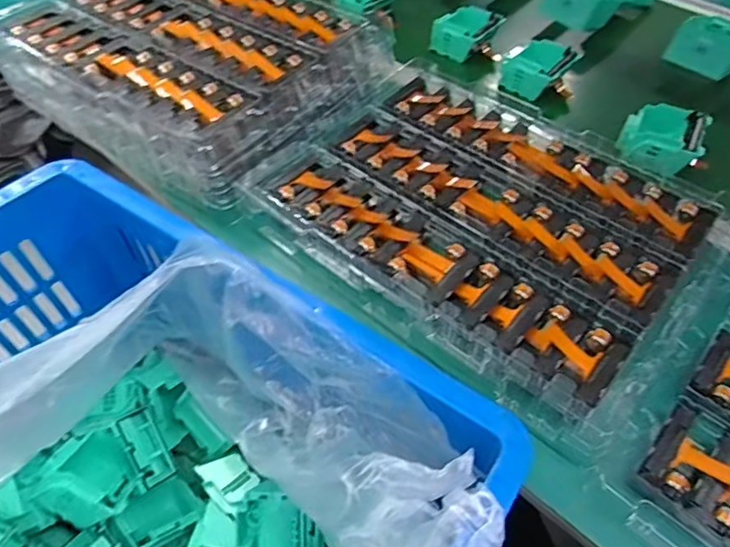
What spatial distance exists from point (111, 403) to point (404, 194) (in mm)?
369

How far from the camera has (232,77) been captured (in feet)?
1.814

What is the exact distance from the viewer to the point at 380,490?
1.081ft

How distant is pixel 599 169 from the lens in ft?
1.680

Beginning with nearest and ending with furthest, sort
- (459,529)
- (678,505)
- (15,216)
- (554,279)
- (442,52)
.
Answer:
(459,529)
(678,505)
(554,279)
(15,216)
(442,52)

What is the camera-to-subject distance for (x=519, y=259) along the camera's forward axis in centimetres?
43.9

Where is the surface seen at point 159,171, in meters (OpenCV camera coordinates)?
(-0.205, -0.103, 0.565)

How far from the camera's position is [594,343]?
391 millimetres

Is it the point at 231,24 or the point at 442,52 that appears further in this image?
the point at 442,52

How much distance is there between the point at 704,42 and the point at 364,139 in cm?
51.1

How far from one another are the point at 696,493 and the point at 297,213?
1.215ft

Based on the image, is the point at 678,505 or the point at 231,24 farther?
the point at 231,24

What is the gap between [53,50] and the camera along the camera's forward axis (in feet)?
2.026

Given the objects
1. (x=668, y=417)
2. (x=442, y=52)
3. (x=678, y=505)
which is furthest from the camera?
(x=442, y=52)

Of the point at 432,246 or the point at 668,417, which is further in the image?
the point at 432,246

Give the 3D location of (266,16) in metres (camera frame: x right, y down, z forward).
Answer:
(-0.113, -0.299, 0.639)

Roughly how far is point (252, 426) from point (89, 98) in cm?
37.1

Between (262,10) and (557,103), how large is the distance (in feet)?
1.228

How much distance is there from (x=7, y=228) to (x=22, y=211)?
19mm

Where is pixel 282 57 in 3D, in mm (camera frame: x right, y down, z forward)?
(-85, -229, 580)

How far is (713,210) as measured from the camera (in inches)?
18.08

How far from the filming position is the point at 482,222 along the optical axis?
0.473 metres

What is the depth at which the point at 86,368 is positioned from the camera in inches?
18.18
